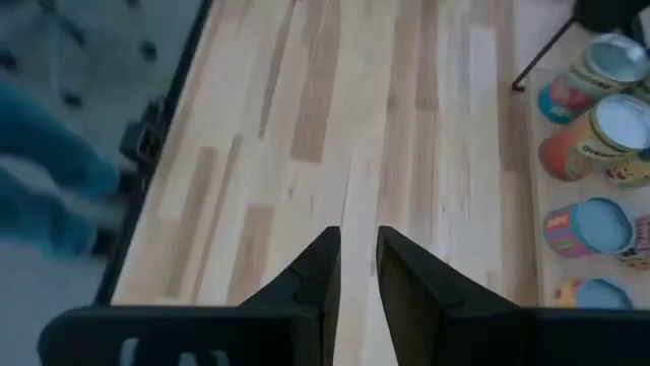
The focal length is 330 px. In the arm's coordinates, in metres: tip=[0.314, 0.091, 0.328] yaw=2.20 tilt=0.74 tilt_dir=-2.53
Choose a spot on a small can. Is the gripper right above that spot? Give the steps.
Small can: at (605, 136)
Spot straight below the gripper: (334, 301)
Gap right in the picture ~ 0.283 m
Gap up in the picture ~ 0.155 m
Picture right, in the arm's axes = (cos(yaw), sin(yaw)) = (cos(2.20), sin(2.20)) = (-0.589, 0.808)
Picture up, in the arm's axes = (-sin(yaw), cos(yaw)) = (-0.808, -0.589)
Move = gap right * picture right + gap up * picture up = 0.283 * (-0.589, 0.808) + 0.155 * (-0.808, -0.589) = (-0.292, 0.137) m
Target = tip + move = (0.314, 0.091) + (-0.292, 0.137) = (0.022, 0.228) m
Length of the move = sqrt((-0.292)**2 + 0.137**2) = 0.323 m
Lined up (within 0.02 m)? 0.323 >= 0.02, so no
